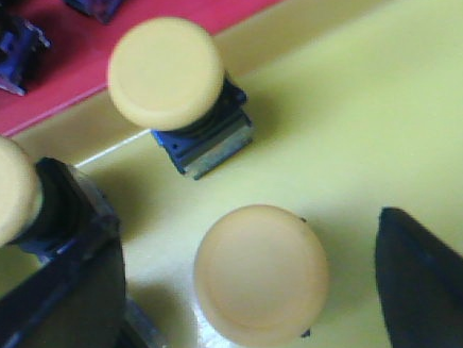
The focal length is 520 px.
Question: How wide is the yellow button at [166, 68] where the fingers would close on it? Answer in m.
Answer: 0.037 meters

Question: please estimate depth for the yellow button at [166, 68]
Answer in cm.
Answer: 17.0 centimeters

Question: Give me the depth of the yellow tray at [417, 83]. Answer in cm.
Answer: 23.8 centimeters

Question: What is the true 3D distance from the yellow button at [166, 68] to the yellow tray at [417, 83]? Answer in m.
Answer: 0.124 meters

